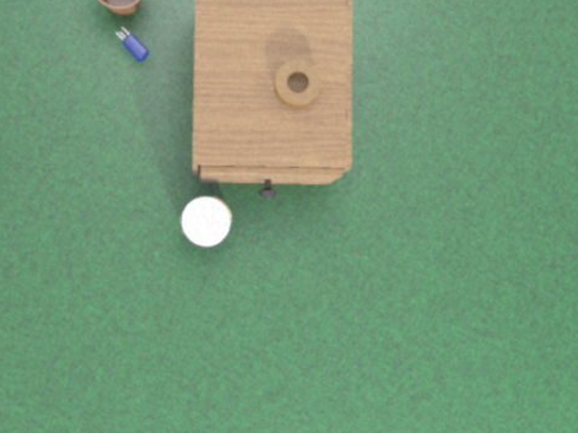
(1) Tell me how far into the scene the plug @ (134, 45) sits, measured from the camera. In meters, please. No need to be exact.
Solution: approximately 1.5 meters
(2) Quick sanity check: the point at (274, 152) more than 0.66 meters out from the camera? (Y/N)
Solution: Y
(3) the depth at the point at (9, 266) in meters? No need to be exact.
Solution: approximately 1.5 meters
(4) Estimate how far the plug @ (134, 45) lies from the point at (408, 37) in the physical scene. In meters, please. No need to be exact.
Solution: approximately 0.5 meters
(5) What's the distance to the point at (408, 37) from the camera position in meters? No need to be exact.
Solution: approximately 1.5 meters
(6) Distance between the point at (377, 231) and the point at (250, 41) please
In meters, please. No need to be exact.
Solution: approximately 0.4 meters
